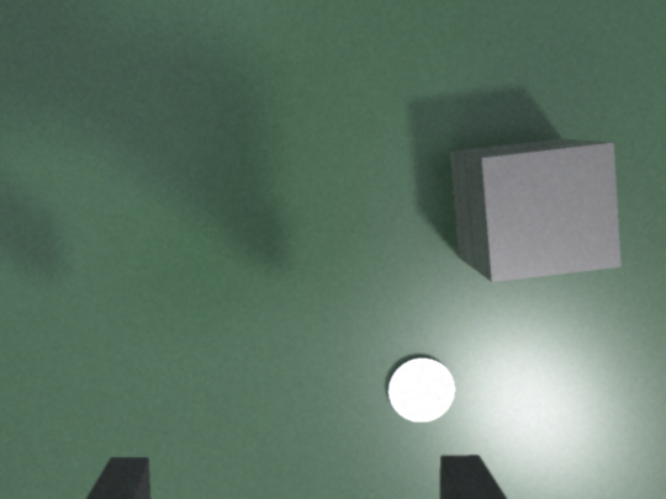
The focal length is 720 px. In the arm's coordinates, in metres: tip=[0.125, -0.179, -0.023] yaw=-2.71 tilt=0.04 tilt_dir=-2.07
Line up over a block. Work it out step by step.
Block: pixel (537, 208)
Going straight down, the gripper lands at: (283, 360)
Error right in the picture ~ 0.061 m
Error up in the picture ~ 0.047 m
Picture right, in the arm's axes = (cos(yaw), sin(yaw)) = (cos(-2.71), sin(-2.71)) = (-0.908, -0.418)
Picture up, in the arm's axes = (-sin(yaw), cos(yaw)) = (0.418, -0.908)
Move = error right * picture right + error up * picture up = 0.061 * (-0.908, -0.418) + 0.047 * (0.418, -0.908) = (-0.036, -0.068) m
New position = tip + move = (0.125, -0.179) + (-0.036, -0.068) = (0.089, -0.247) m
Length of the move = sqrt((-0.036)**2 + (-0.068)**2) = 0.077 m
Lined up before moving (within 0.02 m)? 0.077 >= 0.02, so no
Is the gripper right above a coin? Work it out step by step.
Coin: pixel (421, 388)
Going straight down, the gripper lands at: (283, 360)
Error right in the picture ~ 0.040 m
Error up in the picture ~ -0.009 m
Picture right, in the arm's axes = (cos(yaw), sin(yaw)) = (cos(-2.71), sin(-2.71)) = (-0.908, -0.418)
Picture up, in the arm's axes = (-sin(yaw), cos(yaw)) = (0.418, -0.908)
Move = error right * picture right + error up * picture up = 0.040 * (-0.908, -0.418) + (-0.009) * (0.418, -0.908) = (-0.040, -0.009) m
New position = tip + move = (0.125, -0.179) + (-0.040, -0.009) = (0.085, -0.188) m
Length of the move = sqrt((-0.040)**2 + (-0.009)**2) = 0.041 m
Lined up (within 0.02 m)? 0.041 >= 0.02, so no
